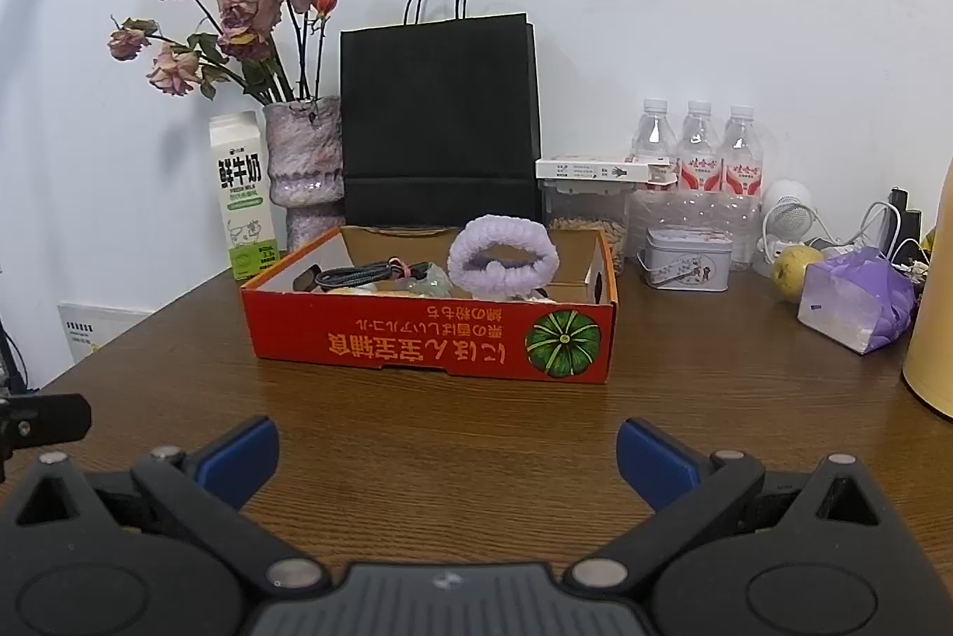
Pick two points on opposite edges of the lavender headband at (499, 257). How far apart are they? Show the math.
Real size ~ 9.5 cm
Edges: (449, 254), (559, 261)
Size in pixels = sqrt((559 - 449)**2 + (261 - 254)**2) = 110 px
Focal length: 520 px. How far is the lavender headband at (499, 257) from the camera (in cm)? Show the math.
Distance from the camera = focal length * real size / size in pixels = 520 * 9.5 / 110 = 44.9 cm
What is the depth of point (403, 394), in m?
0.412
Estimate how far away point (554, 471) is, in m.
0.317
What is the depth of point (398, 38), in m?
0.599
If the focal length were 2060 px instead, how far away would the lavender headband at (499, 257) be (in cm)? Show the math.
Distance from the camera = focal length * real size / size in pixels = 2060 * 9.5 / 110 = 177.9 cm
